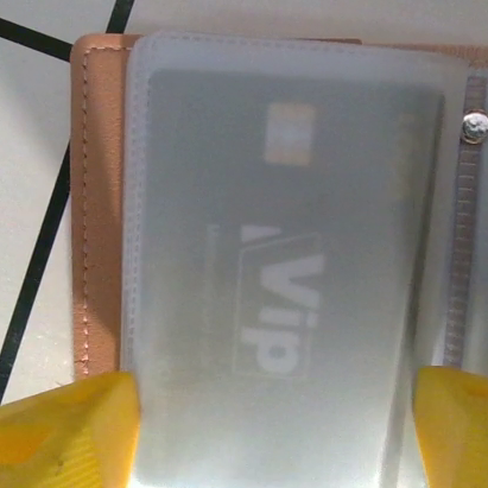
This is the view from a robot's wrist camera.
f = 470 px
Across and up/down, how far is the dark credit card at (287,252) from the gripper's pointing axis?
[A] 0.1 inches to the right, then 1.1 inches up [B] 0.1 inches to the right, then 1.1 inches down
[A]
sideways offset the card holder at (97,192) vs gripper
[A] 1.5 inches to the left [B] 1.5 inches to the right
[A]
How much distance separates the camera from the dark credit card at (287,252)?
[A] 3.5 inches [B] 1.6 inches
[A]
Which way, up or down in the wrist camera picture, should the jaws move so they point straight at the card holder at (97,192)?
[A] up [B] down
[A]
